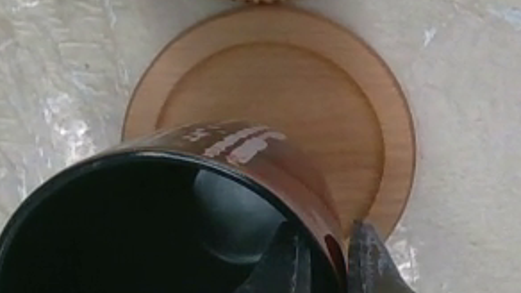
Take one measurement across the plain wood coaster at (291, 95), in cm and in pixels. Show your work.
Actual span ≈ 8.4 cm
Edges: (162, 50), (415, 166)
Span in the image = sqrt((415 - 162)^2 + (166 - 50)^2) = 278 px
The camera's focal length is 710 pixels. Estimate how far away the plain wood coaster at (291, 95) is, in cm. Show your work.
Depth = focal length * actual span / span in the image = 710 * 8.4 / 278 = 21.5 cm
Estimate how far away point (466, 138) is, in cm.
22.3
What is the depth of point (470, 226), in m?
0.23
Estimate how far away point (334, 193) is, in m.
0.22
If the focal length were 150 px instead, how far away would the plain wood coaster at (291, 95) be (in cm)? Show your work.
Depth = focal length * actual span / span in the image = 150 * 8.4 / 278 = 4.5 cm
